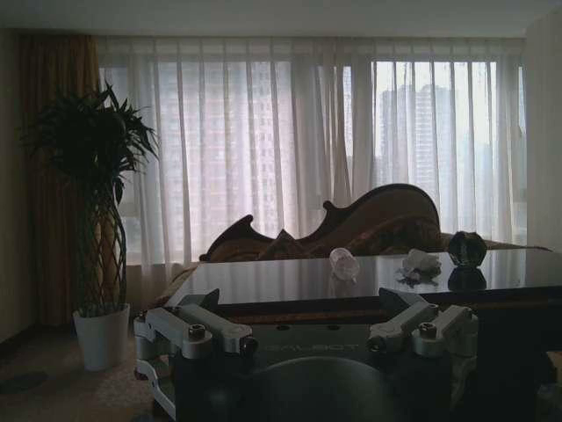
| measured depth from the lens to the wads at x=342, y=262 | 87 cm |
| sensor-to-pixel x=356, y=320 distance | 72 cm |
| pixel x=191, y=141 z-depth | 289 cm |
